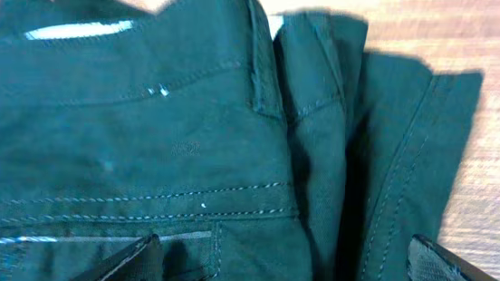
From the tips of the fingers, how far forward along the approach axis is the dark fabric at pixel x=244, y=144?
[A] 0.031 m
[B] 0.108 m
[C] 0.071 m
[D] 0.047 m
A
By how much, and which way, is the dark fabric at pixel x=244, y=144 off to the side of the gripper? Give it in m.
Left: 0.016 m
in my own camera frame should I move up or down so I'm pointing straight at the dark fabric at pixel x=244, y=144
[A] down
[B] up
B
